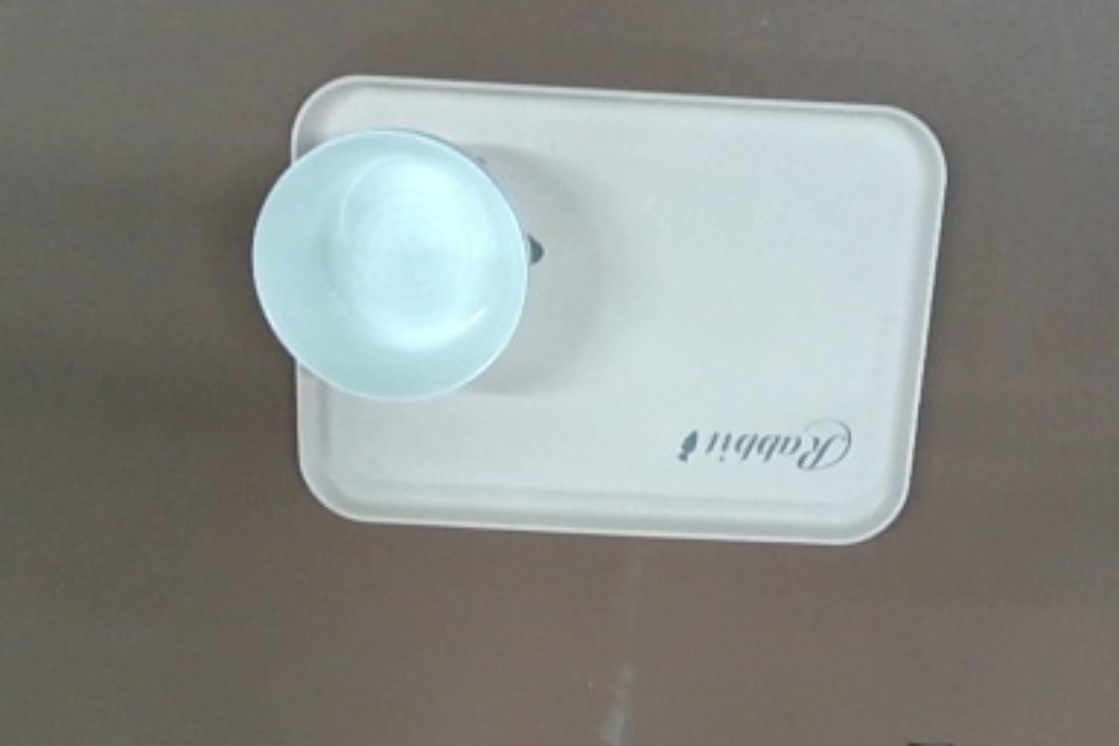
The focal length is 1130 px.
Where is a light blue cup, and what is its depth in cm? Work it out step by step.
Pixel: (389, 252)
Edges: (254, 266), (525, 266)
Apparent size = 525 − 254 = 271 px
Actual size ≈ 11.6 cm
Depth = focal length × actual size ÷ apparent size = 1130 × 11.6 ÷ 271 = 48.4 cm
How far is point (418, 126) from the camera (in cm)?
52.8
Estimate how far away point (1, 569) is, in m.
0.585
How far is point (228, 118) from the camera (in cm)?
52.8
